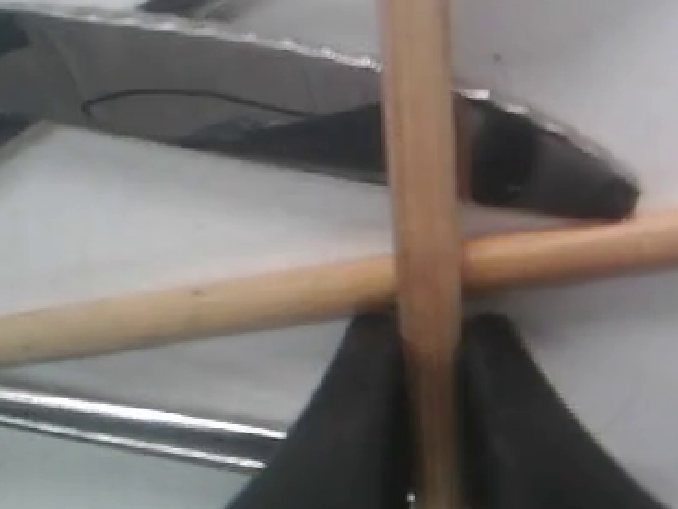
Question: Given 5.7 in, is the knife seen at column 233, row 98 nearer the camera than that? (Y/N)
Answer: Y

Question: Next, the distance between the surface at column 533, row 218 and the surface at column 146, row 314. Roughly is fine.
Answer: About 2 in

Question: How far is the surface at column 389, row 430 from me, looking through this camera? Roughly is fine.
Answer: About 4 in

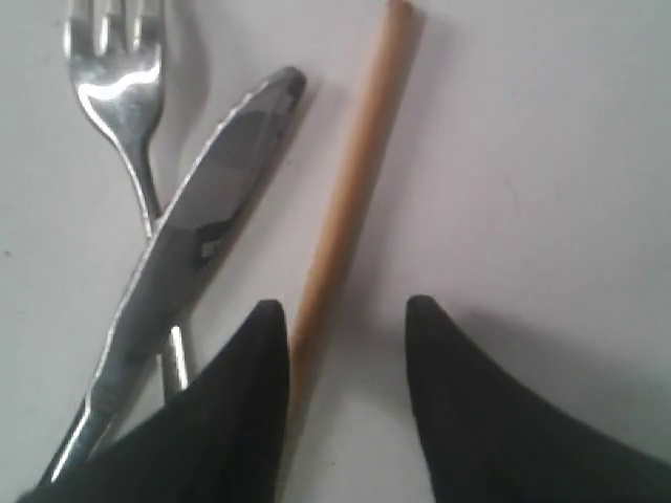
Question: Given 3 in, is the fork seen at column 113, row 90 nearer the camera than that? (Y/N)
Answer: N

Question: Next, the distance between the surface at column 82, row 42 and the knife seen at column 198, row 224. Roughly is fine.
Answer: About 2 in

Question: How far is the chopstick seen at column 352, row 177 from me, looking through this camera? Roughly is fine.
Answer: About 5 in

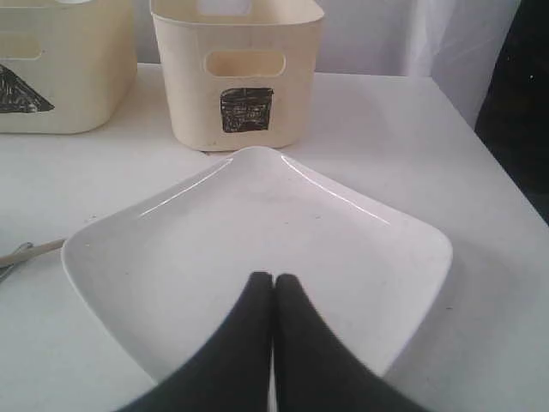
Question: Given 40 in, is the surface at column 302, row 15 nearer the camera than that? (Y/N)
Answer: Y

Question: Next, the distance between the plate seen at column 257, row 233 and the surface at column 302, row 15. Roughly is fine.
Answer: About 11 in

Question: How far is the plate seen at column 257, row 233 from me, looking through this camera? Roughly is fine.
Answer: About 15 in

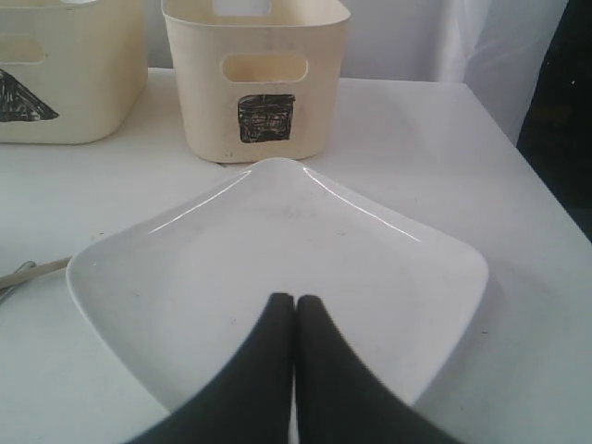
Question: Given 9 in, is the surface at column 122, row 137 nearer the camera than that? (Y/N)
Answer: N

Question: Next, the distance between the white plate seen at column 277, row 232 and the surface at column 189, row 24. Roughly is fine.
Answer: About 8 in

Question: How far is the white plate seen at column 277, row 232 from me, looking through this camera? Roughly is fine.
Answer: About 16 in

